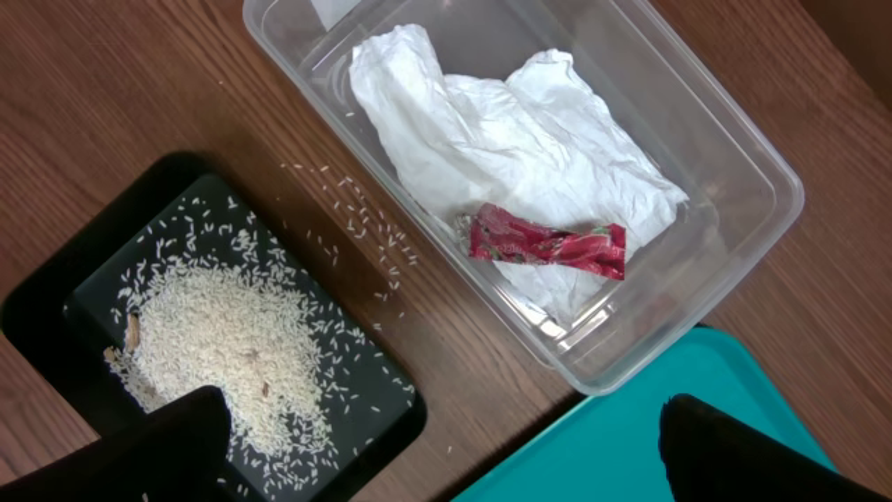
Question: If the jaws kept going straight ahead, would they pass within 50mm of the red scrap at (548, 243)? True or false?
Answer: False

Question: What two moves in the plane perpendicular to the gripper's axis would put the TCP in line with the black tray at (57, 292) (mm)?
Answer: left by 302, down by 108

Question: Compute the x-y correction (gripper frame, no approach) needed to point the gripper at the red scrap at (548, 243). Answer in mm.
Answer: right by 76, down by 71

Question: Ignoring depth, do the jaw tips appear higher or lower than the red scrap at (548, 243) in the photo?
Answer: Lower

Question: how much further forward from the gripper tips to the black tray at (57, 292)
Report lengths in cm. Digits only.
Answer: 22.7

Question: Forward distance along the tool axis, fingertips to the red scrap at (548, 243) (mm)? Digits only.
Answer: 237

